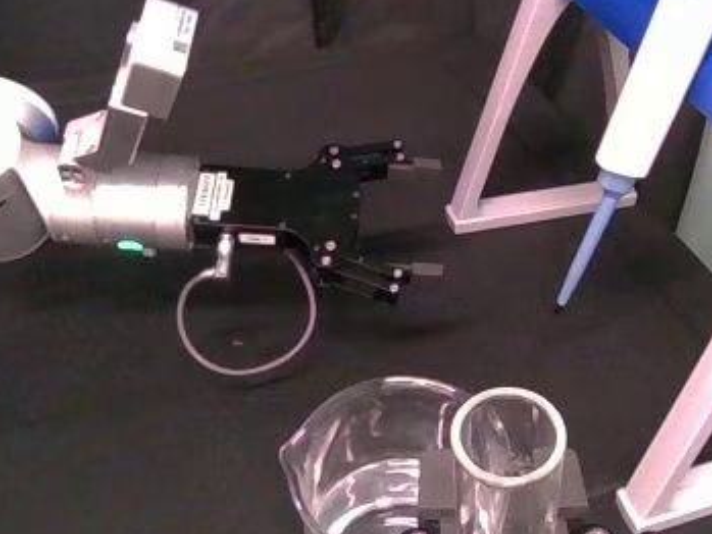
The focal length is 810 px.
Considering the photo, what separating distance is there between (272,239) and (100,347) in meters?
0.155

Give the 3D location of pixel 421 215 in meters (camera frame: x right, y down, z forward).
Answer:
(0.054, -0.043, 0.657)

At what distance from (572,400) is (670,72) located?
0.230m

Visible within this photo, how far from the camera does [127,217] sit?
1.528 feet

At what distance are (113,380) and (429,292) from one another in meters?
0.221

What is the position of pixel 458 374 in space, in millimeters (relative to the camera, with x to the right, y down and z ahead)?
(68, 70, 532)

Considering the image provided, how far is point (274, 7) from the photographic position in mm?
847

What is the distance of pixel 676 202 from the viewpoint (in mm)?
1020

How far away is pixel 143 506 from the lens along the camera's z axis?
1.525ft

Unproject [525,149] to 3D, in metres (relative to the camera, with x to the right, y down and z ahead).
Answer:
(0.156, -0.108, 0.725)

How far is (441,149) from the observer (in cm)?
73.3

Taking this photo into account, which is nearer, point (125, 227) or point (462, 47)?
point (125, 227)

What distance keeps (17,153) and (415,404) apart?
255 mm

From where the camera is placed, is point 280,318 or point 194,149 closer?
point 280,318

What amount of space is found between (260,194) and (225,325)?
120 mm

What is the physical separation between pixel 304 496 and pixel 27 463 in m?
0.216

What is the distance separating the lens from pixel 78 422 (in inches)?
20.00

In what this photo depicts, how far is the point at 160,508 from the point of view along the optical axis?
0.463 metres

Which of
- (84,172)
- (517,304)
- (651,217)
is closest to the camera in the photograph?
(84,172)

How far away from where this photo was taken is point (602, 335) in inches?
21.93

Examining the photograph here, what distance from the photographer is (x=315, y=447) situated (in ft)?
1.198

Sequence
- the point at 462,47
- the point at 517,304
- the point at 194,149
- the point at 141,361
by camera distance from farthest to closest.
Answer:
the point at 462,47 > the point at 194,149 > the point at 517,304 > the point at 141,361

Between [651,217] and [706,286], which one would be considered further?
[651,217]
